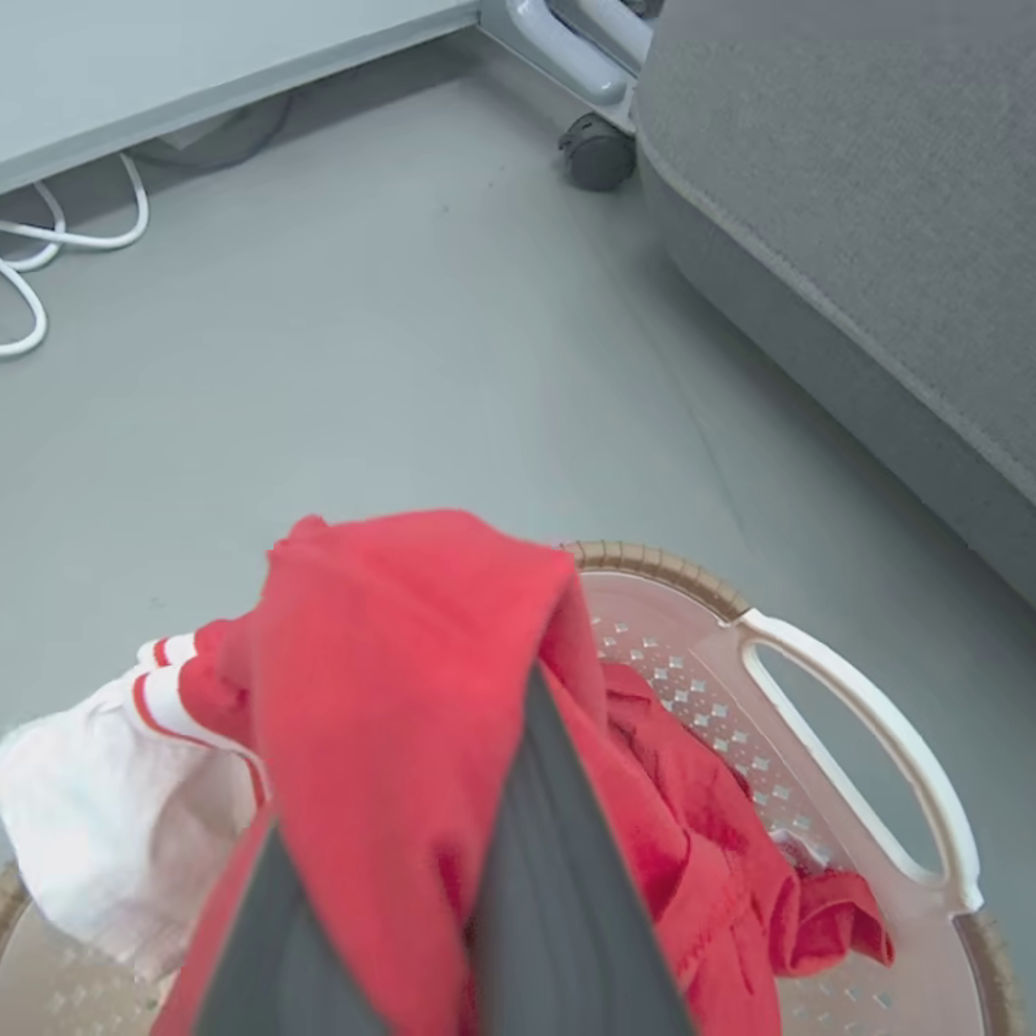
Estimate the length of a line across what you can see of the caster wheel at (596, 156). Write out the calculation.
Physical size ≈ 6.0 cm
Edges: (596, 115), (596, 191)
Size in pixels = 191 - 115 = 76 px
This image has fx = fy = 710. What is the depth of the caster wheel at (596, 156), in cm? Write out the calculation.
Depth = focal length · physical size / size in pixels = 710 · 6.0 / 76 = 56.1 cm
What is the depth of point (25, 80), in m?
0.426
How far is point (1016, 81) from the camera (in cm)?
27.1
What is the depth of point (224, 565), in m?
0.420
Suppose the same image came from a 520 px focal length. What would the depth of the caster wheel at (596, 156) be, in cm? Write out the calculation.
Depth = focal length · physical size / size in pixels = 520 · 6.0 / 76 = 41.1 cm
